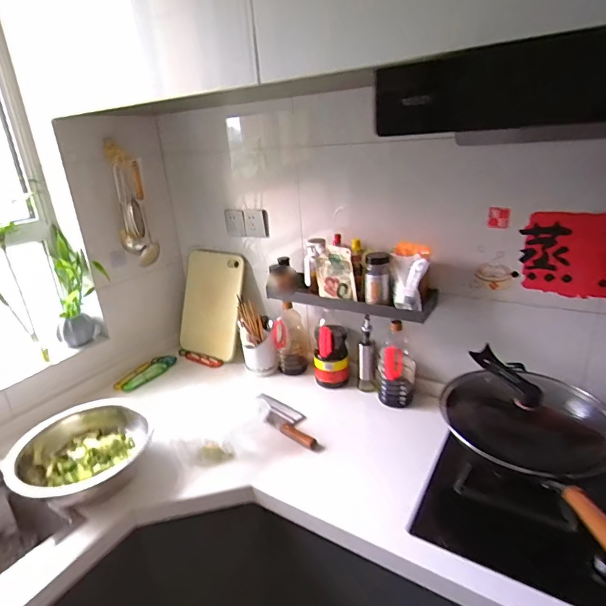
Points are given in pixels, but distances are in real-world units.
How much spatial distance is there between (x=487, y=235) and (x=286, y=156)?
4.169 ft

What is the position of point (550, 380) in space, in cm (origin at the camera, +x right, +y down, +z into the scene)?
(56.2, 17.7, 93.9)

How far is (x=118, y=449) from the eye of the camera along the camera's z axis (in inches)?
41.87

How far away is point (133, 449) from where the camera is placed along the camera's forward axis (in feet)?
3.497

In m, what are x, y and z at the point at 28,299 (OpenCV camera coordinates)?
(-0.840, -0.012, 1.262)

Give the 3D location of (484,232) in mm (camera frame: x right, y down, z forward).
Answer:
(452, -175, 1027)

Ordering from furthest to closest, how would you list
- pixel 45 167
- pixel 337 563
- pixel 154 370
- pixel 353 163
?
pixel 353 163 → pixel 154 370 → pixel 45 167 → pixel 337 563

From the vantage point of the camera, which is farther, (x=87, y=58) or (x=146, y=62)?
(x=146, y=62)

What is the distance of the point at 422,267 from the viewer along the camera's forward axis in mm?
1037

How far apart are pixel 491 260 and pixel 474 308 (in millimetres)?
150

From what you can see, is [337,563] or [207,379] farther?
[207,379]

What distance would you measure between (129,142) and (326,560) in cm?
139.0

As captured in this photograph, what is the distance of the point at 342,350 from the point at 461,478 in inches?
19.89

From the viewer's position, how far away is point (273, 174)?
2.104 m

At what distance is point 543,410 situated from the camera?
0.850 metres

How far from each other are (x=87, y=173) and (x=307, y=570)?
1.308 m

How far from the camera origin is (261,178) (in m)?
2.135

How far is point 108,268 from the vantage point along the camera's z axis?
4.741 ft

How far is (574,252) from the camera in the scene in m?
0.887

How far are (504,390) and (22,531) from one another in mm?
1268

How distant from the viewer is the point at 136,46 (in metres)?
1.442

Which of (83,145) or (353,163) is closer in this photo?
(83,145)

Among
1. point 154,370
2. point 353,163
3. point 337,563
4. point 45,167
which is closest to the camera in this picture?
point 337,563
